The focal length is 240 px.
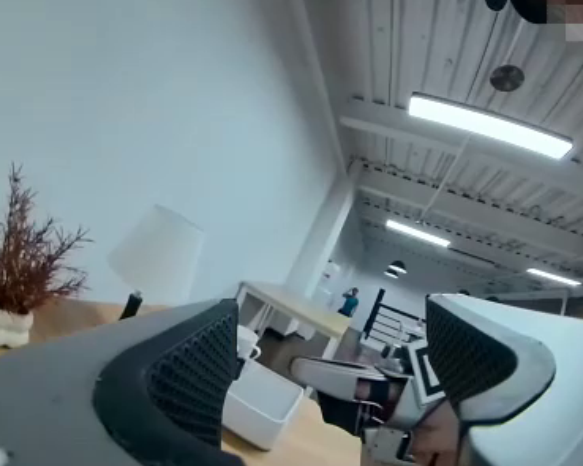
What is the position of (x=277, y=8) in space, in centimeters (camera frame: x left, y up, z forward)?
(14.9, 146.8, 115.6)

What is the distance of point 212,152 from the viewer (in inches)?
53.59

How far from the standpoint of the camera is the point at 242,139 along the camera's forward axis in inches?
59.77

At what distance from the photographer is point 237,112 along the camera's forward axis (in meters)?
1.376

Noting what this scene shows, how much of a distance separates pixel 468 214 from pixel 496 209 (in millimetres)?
477

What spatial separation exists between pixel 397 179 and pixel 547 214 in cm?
231.7

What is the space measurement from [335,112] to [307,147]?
1.571 ft

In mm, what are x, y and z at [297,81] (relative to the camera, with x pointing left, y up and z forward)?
(-25, 1241, 1710)

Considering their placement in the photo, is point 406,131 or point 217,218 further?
point 406,131

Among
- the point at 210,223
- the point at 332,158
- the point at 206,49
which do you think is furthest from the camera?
the point at 332,158

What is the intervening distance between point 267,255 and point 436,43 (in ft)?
7.787

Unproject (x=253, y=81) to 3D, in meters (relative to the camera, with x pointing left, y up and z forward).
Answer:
(0.275, 0.967, 1.349)

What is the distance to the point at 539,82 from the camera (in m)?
0.950

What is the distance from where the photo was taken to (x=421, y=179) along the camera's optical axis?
122.74 inches

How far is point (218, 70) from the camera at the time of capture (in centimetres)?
111.3

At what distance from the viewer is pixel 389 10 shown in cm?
112.4

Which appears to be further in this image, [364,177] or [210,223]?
[364,177]

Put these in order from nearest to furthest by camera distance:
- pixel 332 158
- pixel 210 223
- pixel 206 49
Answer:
pixel 206 49
pixel 210 223
pixel 332 158

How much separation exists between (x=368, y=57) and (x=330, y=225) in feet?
6.734

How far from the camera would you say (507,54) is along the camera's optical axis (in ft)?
2.461

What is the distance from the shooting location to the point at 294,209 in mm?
2562

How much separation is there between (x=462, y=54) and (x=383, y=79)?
78.2 cm

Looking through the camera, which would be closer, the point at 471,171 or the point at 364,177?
the point at 471,171
